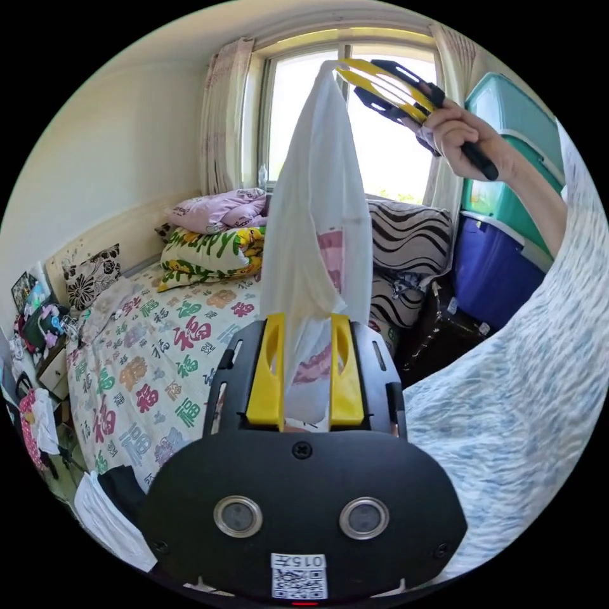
From where the picture was taken, point (237, 268) is about 116.0 cm away.
Comparing point (413, 346) with point (445, 332), the nearer to the camera is point (445, 332).
The nearer to the camera, of point (455, 281) and point (183, 306), is point (455, 281).
Point (269, 159) appears at a camera distance of 127.8 cm.
The camera is separated from point (254, 260) by 127.5 cm.
The real-world distance between point (183, 306) and point (237, 268) is approximately 46.6 cm.
